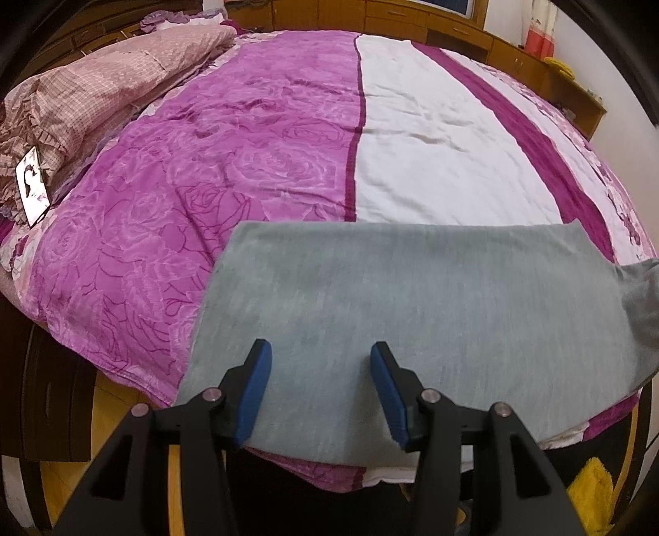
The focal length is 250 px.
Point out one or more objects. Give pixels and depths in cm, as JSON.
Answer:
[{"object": "bed", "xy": [255, 165], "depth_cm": 20.7}]

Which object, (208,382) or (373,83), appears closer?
(208,382)

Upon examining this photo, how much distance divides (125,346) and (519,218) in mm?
373

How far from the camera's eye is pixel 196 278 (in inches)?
6.24

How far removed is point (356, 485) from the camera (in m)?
0.112

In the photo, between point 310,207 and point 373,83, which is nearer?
point 310,207

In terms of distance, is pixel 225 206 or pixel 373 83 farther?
pixel 373 83

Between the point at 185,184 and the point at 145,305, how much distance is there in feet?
0.419

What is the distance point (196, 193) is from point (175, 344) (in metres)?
0.135

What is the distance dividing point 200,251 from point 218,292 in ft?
0.171

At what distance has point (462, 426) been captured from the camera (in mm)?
63

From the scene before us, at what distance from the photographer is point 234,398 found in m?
0.077

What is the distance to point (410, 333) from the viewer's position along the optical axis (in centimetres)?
13.8

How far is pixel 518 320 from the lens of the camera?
14.2cm

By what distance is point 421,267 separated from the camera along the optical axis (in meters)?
0.159

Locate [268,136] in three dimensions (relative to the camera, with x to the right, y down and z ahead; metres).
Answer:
(-0.055, -0.161, 0.244)

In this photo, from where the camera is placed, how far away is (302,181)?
19.8cm

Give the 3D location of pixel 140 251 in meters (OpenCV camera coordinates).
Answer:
(-0.143, -0.024, 0.165)
